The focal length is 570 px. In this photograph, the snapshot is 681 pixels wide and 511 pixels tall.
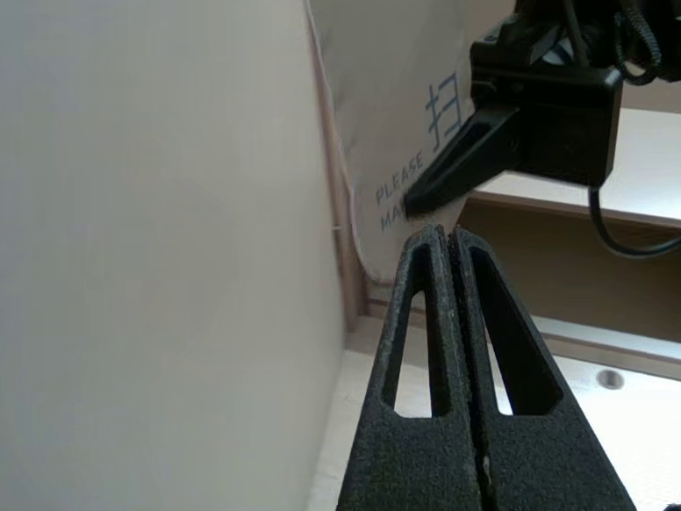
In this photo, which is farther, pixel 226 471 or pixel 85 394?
pixel 226 471

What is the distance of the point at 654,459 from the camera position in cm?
102.4

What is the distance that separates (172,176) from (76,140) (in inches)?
5.02

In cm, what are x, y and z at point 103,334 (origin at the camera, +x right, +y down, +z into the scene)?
(-17.6, 6.0, 44.5)

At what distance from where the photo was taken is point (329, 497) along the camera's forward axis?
106.0 cm

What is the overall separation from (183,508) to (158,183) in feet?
1.096

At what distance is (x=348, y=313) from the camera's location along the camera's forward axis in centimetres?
134.2

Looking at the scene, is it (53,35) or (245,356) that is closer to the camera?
(53,35)

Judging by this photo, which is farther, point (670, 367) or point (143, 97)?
point (670, 367)

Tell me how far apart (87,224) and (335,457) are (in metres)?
0.842

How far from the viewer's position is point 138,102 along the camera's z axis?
0.466m

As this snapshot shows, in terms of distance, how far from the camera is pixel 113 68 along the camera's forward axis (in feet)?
1.421

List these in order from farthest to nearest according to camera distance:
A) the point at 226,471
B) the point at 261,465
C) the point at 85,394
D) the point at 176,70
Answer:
1. the point at 261,465
2. the point at 226,471
3. the point at 176,70
4. the point at 85,394

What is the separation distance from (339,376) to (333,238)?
321mm

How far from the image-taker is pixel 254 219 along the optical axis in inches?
28.64

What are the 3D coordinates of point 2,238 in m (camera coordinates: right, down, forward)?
(-0.192, -0.009, 0.344)

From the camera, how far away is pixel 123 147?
0.449m

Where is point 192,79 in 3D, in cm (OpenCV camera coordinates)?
(-13.6, -16.4, 54.9)

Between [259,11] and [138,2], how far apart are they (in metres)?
0.262

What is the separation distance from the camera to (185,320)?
57.1 cm

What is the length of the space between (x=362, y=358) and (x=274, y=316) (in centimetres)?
53.5

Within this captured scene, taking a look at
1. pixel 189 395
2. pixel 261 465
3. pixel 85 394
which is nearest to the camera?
pixel 85 394

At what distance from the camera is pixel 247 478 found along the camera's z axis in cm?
76.9
